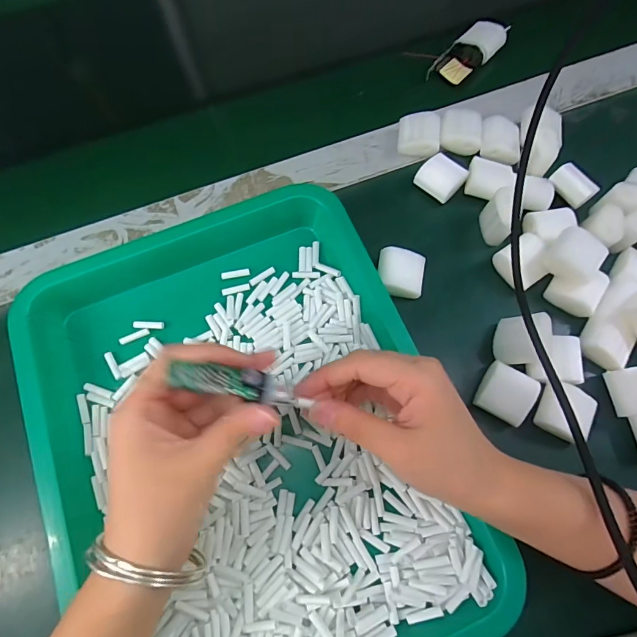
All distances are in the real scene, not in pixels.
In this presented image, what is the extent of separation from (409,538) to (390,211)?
0.261m

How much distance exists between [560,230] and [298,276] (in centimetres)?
21.0

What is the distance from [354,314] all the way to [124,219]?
0.220 metres

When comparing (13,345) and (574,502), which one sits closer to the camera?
(574,502)

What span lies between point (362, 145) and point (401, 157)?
3.9 cm

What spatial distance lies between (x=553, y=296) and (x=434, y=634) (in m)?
0.250

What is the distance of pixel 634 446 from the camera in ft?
0.938

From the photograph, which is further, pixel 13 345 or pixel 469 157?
pixel 469 157

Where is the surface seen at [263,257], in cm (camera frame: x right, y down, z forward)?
(-4.5, -5.0, 33.3)

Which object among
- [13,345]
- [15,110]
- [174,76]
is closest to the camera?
[13,345]

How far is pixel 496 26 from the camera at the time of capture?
0.410m

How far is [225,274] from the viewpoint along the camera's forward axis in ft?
1.074

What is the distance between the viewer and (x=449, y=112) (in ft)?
1.184

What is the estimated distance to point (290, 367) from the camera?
30.4 centimetres

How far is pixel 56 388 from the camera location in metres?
0.284

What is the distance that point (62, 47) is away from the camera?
34.93 inches

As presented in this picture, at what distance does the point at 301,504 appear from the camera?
0.276m

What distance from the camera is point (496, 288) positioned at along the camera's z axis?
33.0cm

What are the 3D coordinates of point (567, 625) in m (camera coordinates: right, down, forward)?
(0.160, 0.197, 0.259)

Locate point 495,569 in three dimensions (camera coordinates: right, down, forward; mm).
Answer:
(107, 152, 244)

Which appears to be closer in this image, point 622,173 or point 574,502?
point 574,502

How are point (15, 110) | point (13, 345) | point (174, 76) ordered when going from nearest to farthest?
point (13, 345), point (15, 110), point (174, 76)

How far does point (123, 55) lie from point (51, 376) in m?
0.981
